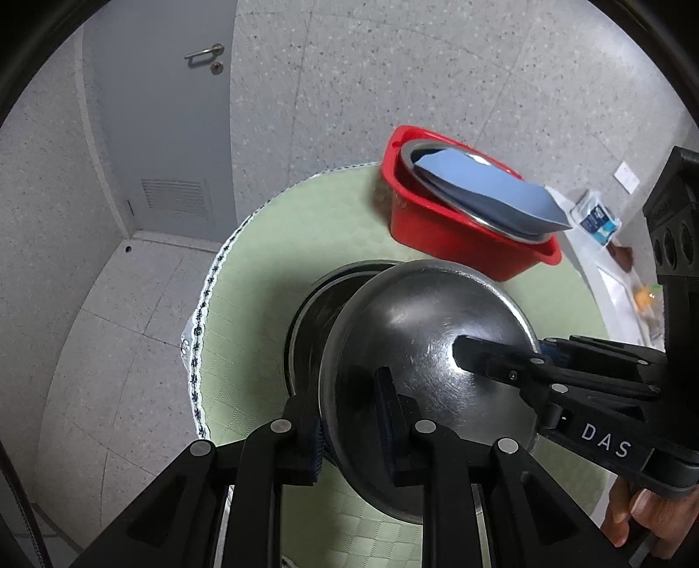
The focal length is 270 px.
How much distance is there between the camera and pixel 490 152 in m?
0.774

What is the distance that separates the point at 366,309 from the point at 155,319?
143.6 cm

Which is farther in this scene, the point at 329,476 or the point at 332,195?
the point at 332,195

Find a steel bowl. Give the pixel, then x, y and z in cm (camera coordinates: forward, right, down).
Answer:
(419, 323), at (14.6, 3.6, 1.1)

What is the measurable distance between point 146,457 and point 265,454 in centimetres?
129.7

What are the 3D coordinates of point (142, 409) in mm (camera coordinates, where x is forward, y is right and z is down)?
(886, -960, 486)

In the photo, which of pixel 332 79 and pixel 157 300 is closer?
pixel 332 79

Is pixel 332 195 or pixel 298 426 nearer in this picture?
pixel 298 426

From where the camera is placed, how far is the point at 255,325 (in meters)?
0.225

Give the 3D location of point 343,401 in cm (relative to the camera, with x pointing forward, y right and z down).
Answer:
(12.2, -0.4, 4.7)

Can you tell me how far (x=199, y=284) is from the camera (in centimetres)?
128.5

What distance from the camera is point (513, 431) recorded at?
137 millimetres

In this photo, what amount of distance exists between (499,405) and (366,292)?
11.3 cm

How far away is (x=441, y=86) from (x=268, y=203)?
741 millimetres

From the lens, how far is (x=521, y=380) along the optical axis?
0.380 ft

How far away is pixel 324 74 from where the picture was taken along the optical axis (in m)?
0.623

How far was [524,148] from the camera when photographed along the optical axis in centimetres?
72.0

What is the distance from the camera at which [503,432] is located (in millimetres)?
138
